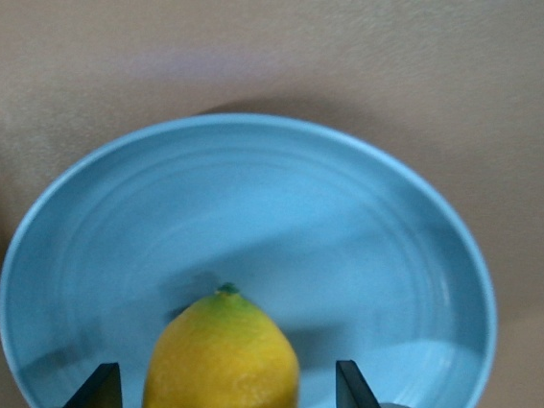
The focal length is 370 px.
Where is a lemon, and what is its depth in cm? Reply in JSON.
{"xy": [220, 396], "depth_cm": 12.0}
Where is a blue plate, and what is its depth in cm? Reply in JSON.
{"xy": [286, 208], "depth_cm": 14.6}
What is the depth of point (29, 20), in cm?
13.3
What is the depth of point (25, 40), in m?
0.14
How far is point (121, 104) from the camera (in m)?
0.14
